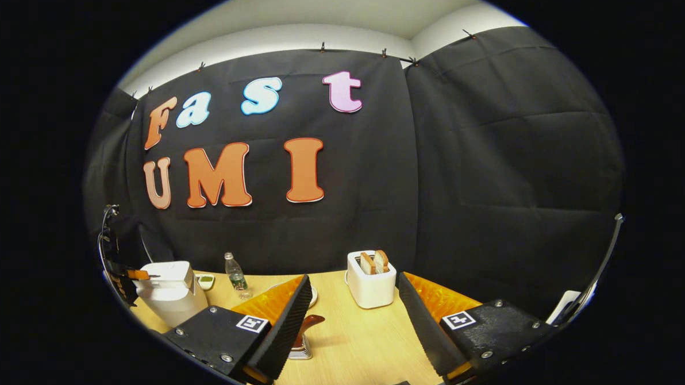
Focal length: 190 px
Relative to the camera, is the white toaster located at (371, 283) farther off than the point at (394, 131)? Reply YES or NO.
NO
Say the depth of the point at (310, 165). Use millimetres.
775 mm
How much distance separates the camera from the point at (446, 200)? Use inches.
28.4 in
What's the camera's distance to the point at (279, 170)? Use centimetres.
74.9 cm
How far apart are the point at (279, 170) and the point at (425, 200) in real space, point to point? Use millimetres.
698 mm
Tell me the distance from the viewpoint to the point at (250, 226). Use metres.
0.737 m
